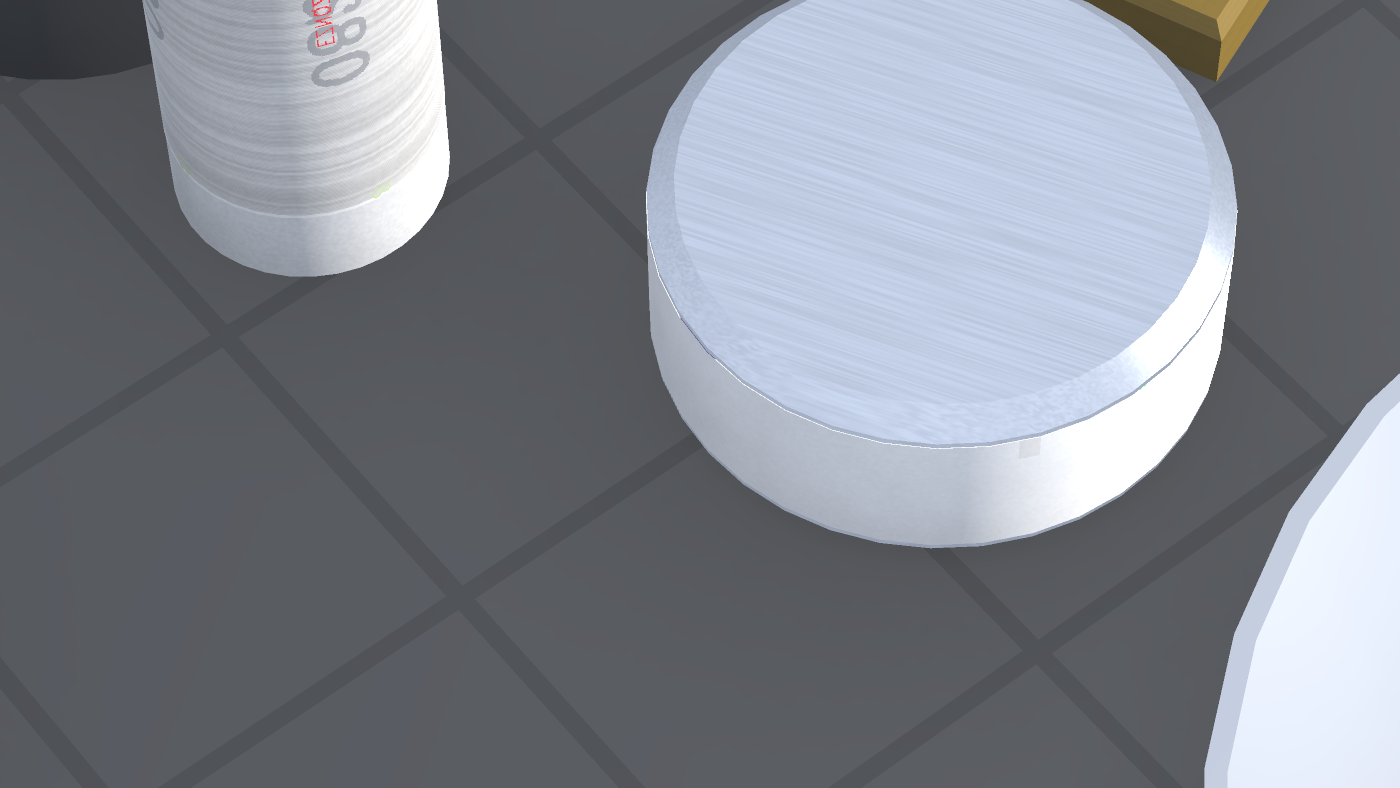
<question>Please tell me the depth of the can @ (939, 262) as seen from the camera. In inches, please.</question>
<answer>27.0</answer>
<question>Let me know the depth of the surface at (1006, 78). In inches, please.</question>
<answer>27.8</answer>
<question>I'd like the distance from the camera to the surface at (1387, 732). In inches, please.</question>
<answer>26.2</answer>
<question>need distance the surface at (1006, 78) to the can @ (939, 262)
In inches, please.</question>
<answer>1.4</answer>
<question>From the camera, how far is the surface at (965, 582) in inches?</question>
<answer>27.5</answer>
